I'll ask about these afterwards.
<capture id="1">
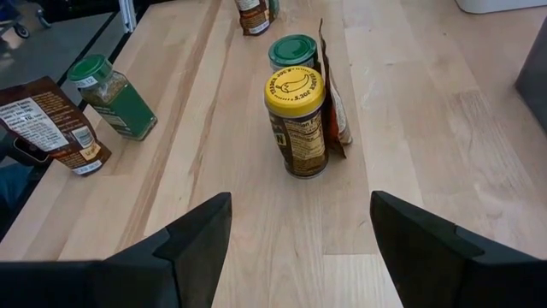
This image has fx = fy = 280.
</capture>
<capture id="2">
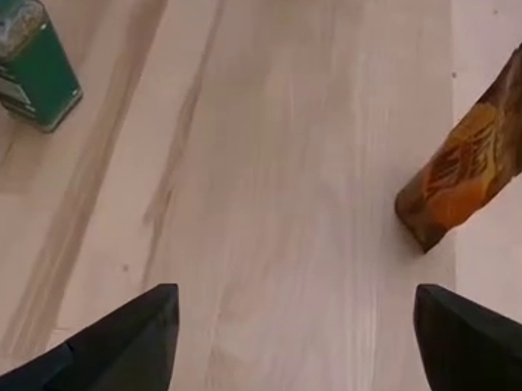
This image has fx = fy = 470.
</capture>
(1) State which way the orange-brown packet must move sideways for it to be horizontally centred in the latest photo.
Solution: left
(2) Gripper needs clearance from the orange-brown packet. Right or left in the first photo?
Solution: right
